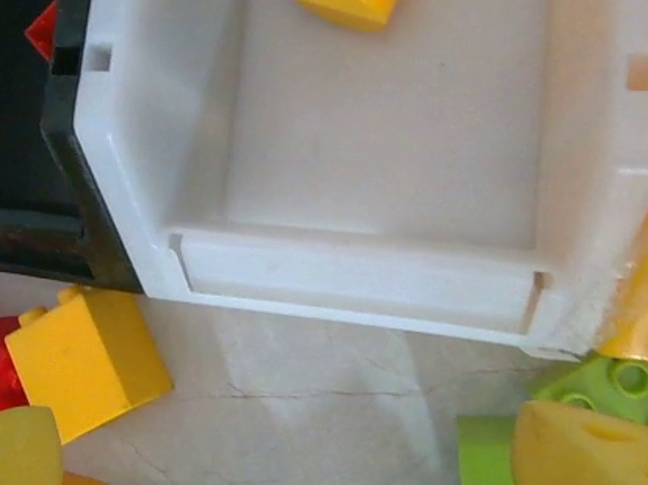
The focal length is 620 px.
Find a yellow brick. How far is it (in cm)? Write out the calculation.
Location: (85, 355)
Edges: (24, 387), (144, 327)
Apparent size = √((144 - 24)² + (387 - 327)²) = 134 px
True size ≈ 4.1 cm
Distance from the camera = focal length · true size / apparent size = 620 · 4.1 / 134 = 19.0 cm
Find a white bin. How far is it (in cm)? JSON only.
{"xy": [443, 172], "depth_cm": 19.3}
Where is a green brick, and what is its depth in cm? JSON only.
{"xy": [631, 390], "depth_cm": 15.8}
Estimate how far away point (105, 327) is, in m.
0.191
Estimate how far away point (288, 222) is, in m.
0.204
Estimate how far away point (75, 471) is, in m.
0.218
